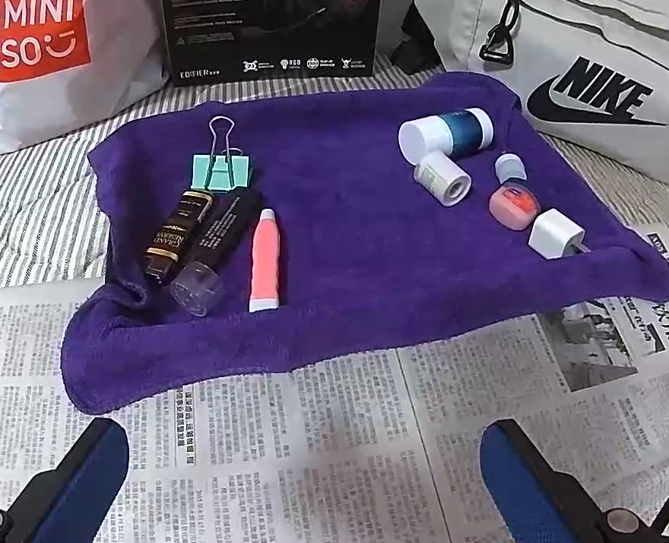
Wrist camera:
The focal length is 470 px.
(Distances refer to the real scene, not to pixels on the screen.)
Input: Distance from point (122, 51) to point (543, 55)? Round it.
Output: The Euclidean distance from point (543, 55) to point (122, 51) measures 38 cm.
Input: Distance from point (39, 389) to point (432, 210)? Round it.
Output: The Euclidean distance from point (432, 210) to point (39, 389) measures 28 cm.
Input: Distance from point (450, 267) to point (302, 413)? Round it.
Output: The Euclidean distance from point (302, 413) to point (450, 267) measures 13 cm.
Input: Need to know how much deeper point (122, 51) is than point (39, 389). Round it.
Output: The extra depth of point (122, 51) over point (39, 389) is 14 cm.
